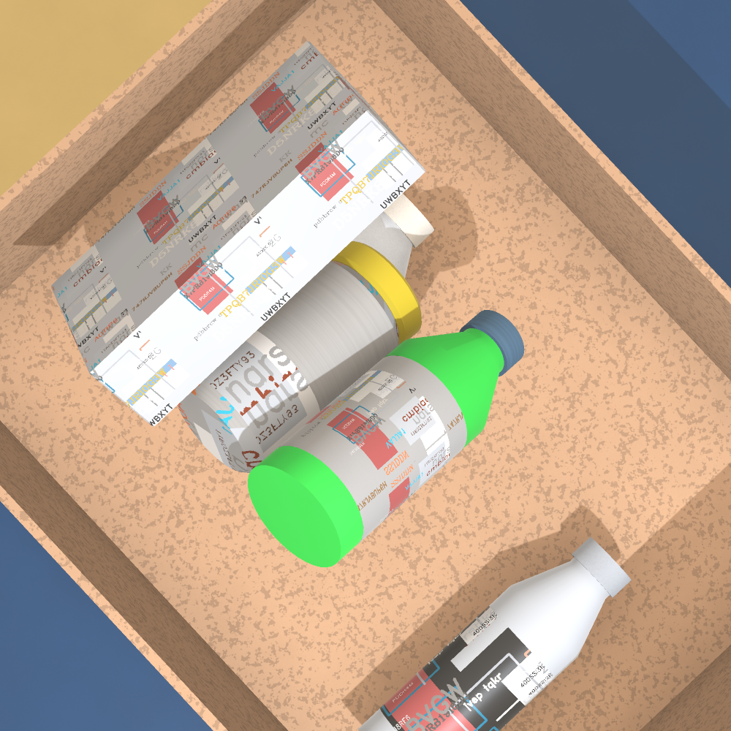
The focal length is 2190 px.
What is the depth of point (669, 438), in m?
1.134
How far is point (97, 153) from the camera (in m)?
1.030
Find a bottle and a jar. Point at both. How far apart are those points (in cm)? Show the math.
Bottle: pixel (382, 438), depth ≈ 97.5 cm
Jar: pixel (302, 357), depth ≈ 100.2 cm
Offset across the image ≈ 5.1 cm
Depth offset = 100.2 − 97.5 = 2.7 cm
Total distance = √(offset across the image² + depth offset²) = √(5.1² + 2.7²) = 5.8 cm
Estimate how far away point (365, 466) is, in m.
0.967
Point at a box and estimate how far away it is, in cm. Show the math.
Location: (232, 234)
Edge pixels: (87, 368), (368, 104)
Size in the image = √((368 − 87)² + (368 − 104)²) = 386 px
Actual size ≈ 17.1 cm
Depth = focal length × actual size ÷ size in the image = 2190 × 17.1 ÷ 386 = 97.0 cm
